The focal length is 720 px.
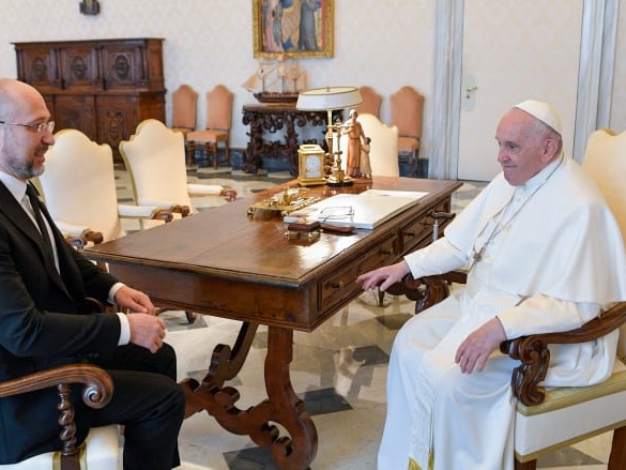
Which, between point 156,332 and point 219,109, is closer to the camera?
point 156,332

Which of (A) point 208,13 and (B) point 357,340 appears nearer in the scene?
(B) point 357,340

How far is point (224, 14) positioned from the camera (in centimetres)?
1018

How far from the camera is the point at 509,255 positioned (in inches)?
92.5

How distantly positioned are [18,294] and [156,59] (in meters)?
9.34

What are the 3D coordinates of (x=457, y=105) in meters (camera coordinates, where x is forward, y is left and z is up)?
(9.04, -1.80, 1.62)

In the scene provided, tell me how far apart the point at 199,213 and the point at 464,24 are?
6474 millimetres

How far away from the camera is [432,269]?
2711mm

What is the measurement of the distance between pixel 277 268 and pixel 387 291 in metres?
2.25

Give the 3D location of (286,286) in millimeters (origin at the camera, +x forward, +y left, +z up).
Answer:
(2266, 85, -163)

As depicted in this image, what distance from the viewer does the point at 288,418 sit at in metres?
2.59

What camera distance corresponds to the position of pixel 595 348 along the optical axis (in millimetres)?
2270

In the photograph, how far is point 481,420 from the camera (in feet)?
7.25

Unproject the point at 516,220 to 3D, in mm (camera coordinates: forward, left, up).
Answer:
(2446, -684, 51)

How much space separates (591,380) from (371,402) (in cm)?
118

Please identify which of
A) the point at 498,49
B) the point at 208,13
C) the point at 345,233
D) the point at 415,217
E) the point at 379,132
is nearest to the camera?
the point at 345,233

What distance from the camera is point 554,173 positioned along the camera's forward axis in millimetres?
2357

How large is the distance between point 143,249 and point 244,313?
496 mm

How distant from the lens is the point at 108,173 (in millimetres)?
4076

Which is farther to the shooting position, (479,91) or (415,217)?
(479,91)

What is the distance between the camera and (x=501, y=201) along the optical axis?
2604mm

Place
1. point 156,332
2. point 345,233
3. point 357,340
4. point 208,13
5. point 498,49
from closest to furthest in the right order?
point 156,332
point 345,233
point 357,340
point 498,49
point 208,13

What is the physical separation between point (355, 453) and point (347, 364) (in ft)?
2.80
